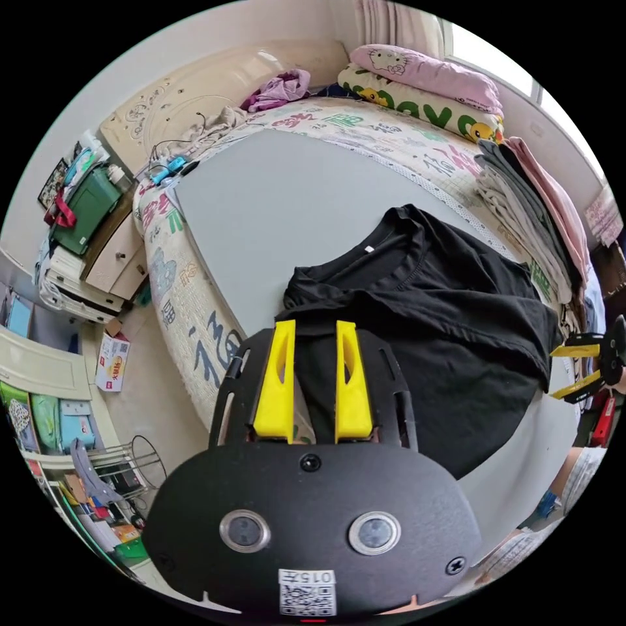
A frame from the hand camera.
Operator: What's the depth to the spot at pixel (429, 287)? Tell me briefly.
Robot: Around 0.223 m.
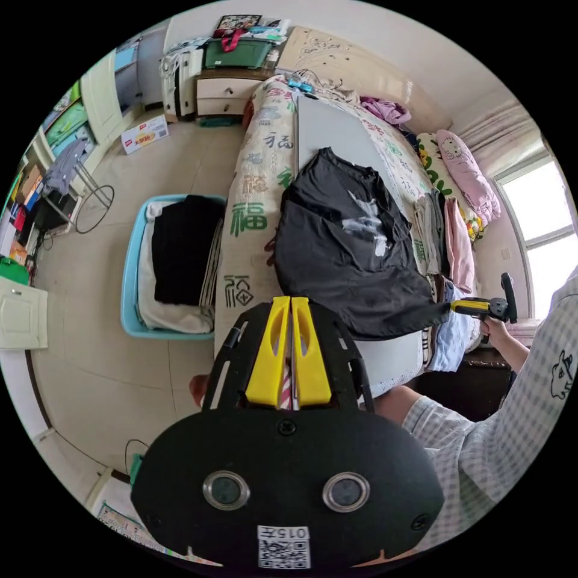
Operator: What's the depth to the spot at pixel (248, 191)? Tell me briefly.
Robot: Around 0.394 m.
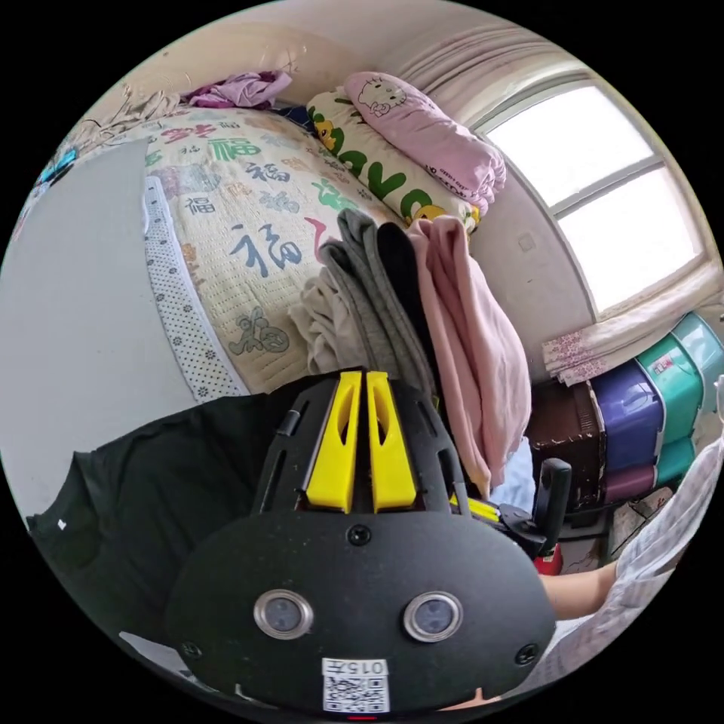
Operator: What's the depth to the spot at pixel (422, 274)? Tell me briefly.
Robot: Around 0.189 m.
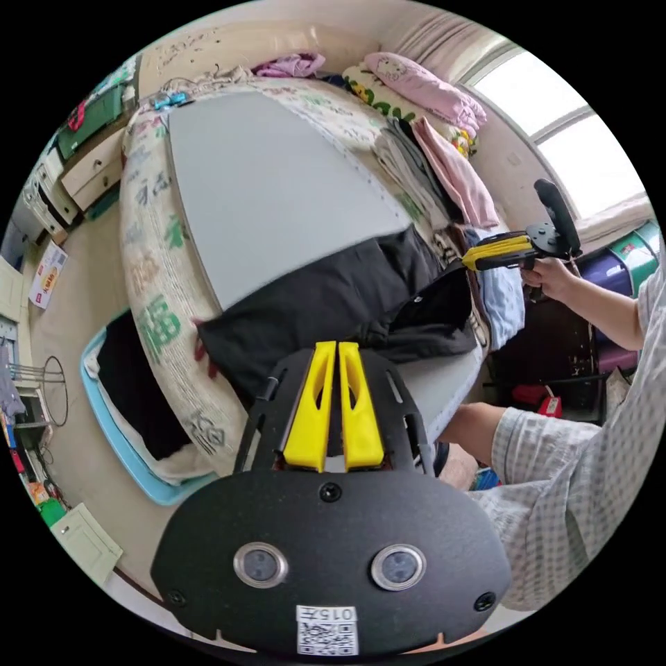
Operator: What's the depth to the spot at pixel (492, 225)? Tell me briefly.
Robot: Around 0.470 m.
